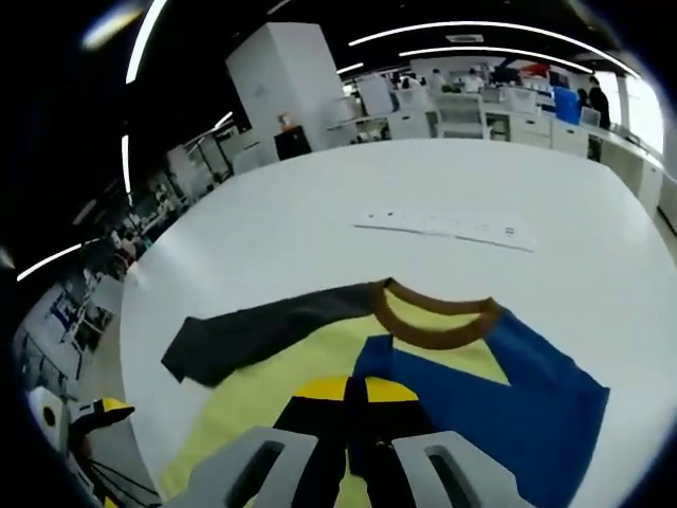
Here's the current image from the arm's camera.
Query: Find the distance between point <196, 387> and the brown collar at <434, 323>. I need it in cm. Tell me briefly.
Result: Around 31.9cm, point to point.
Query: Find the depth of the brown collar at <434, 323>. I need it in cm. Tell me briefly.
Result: It's about 20.7cm away.
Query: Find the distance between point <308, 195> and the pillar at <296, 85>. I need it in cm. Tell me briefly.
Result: It's about 244.6cm.
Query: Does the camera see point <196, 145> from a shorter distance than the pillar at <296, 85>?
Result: No.
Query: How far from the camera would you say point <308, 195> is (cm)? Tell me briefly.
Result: Around 57.2cm.
